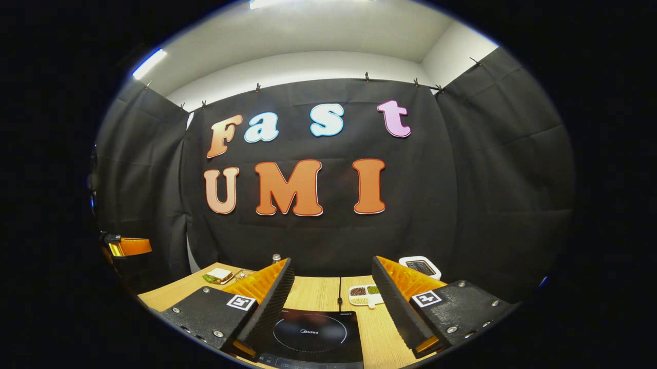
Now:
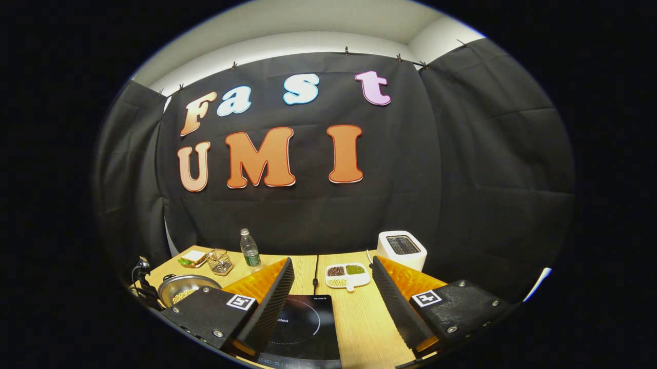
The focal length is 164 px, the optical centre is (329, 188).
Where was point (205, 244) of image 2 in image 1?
[228, 262]
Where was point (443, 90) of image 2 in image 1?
[458, 117]
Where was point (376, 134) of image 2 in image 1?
[397, 166]
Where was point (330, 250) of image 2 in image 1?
[352, 273]
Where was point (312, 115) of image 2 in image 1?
[338, 148]
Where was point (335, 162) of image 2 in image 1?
[360, 194]
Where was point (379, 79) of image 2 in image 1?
[399, 109]
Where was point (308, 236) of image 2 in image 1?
[332, 261]
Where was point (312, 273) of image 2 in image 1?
[336, 293]
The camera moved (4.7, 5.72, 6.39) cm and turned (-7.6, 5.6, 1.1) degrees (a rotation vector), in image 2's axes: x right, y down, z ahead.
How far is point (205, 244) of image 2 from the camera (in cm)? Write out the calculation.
Match in image 1: (228, 262)
Lens distortion: too large to triangulate
Depth ~ 70.6 cm
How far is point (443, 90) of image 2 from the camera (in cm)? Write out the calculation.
Match in image 1: (458, 117)
Lens distortion: too large to triangulate
Depth ~ 64.3 cm
